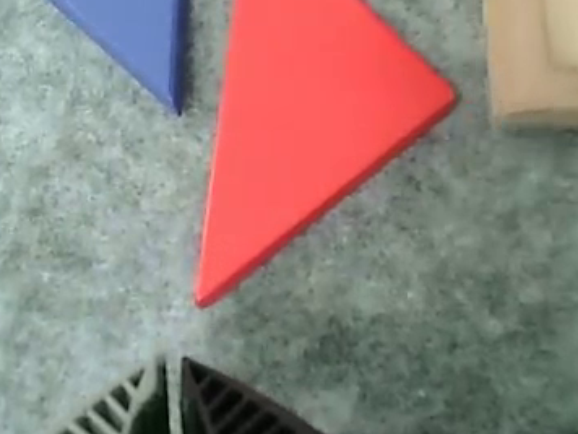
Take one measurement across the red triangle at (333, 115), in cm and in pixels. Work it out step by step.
Physical size ≈ 4.4 cm
Edge pixels: (221, 100), (429, 128)
Size in the image = sqrt((429 - 221)^2 + (128 - 100)^2) = 210 px
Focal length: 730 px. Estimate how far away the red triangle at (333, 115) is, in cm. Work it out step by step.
Depth = focal length * physical size / size in the image = 730 * 4.4 / 210 = 15.3 cm
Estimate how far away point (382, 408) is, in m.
0.145
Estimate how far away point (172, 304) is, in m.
0.157
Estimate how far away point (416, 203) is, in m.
0.154
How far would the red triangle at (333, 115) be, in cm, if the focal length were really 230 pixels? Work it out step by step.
Depth = focal length * physical size / size in the image = 230 * 4.4 / 210 = 4.8 cm
